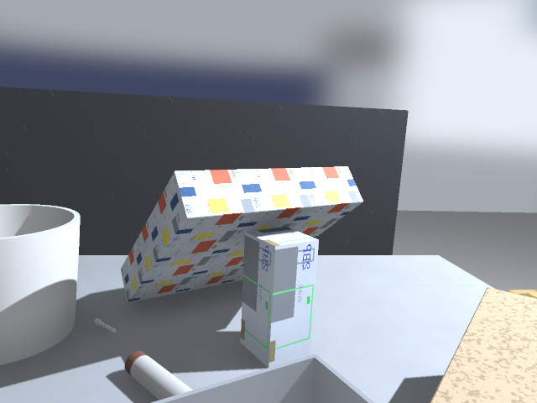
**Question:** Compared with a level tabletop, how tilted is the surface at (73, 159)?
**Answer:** around 90 degrees

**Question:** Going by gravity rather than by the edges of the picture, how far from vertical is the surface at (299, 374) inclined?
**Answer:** around 0 degrees

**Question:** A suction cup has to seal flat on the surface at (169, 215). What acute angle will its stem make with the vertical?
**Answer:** around 90 degrees

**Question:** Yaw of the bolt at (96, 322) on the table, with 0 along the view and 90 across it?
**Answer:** around 55 degrees

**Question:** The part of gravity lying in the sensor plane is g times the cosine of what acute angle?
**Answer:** around 11 degrees

